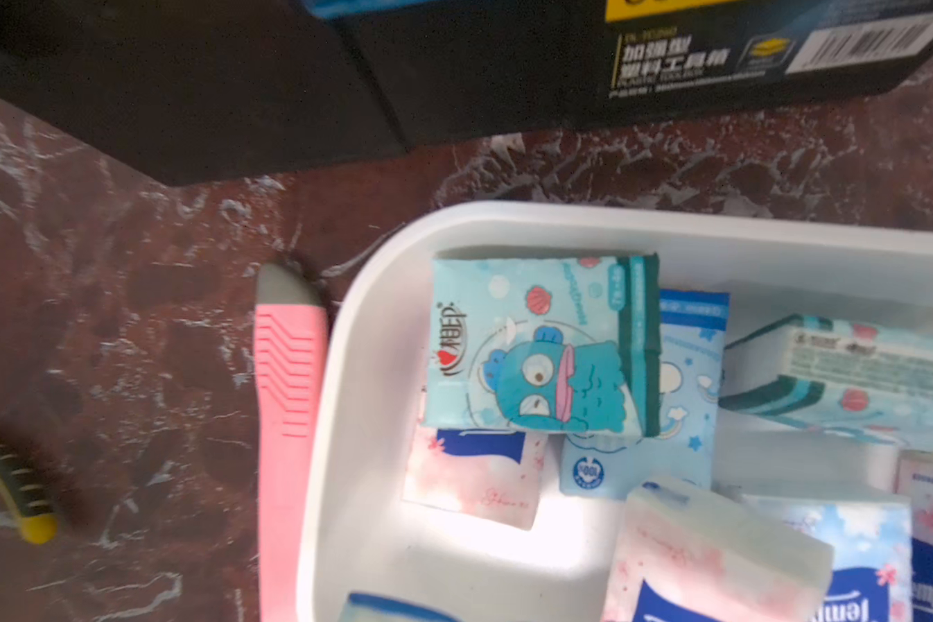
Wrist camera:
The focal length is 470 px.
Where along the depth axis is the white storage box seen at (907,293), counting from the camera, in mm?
140 millimeters.
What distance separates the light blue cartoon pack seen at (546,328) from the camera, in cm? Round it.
15 centimeters.
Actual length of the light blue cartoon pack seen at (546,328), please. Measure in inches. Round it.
3 inches.
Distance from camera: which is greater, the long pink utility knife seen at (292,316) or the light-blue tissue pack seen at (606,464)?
The long pink utility knife.
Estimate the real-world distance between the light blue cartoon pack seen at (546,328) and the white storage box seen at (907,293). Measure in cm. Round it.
11 centimeters.
